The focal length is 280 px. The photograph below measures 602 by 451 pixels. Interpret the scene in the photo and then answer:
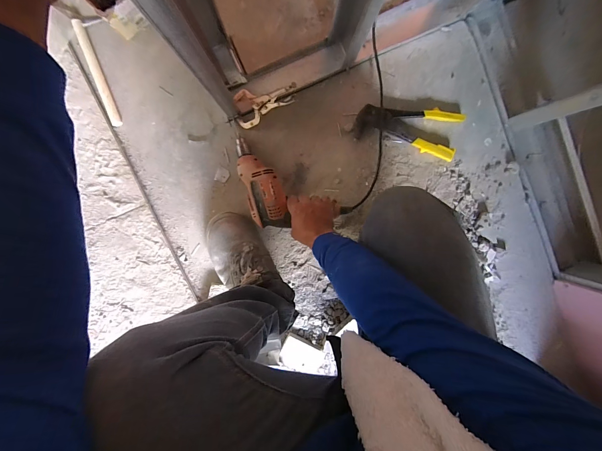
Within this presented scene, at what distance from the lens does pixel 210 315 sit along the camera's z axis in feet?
1.082

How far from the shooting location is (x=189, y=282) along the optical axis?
0.683m

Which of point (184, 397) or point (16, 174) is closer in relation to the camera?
point (16, 174)

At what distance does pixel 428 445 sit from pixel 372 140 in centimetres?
59.3

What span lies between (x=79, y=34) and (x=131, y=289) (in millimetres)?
582

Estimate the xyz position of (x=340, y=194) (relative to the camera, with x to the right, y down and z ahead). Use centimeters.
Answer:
(9.5, -7.4, 67.8)

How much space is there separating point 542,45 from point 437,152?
0.347m

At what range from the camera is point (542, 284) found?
732 millimetres

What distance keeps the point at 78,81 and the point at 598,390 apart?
1575 mm

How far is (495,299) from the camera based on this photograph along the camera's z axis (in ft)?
2.401

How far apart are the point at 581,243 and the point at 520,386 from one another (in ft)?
2.300

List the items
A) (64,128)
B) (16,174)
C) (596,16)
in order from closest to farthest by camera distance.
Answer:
(16,174) < (64,128) < (596,16)

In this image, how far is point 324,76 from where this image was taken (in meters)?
0.666

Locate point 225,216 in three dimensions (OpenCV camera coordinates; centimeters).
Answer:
(-17.2, -2.2, 64.6)

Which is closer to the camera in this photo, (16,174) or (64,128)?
(16,174)

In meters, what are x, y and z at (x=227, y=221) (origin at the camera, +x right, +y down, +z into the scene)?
(-0.165, -0.009, 0.628)

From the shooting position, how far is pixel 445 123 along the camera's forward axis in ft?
2.184

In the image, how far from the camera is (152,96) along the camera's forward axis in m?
0.650

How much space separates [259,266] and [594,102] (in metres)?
0.677

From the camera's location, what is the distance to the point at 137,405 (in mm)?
191

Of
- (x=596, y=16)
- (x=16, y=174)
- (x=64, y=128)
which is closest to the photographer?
(x=16, y=174)

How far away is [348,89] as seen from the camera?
657mm

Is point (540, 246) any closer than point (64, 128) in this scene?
No
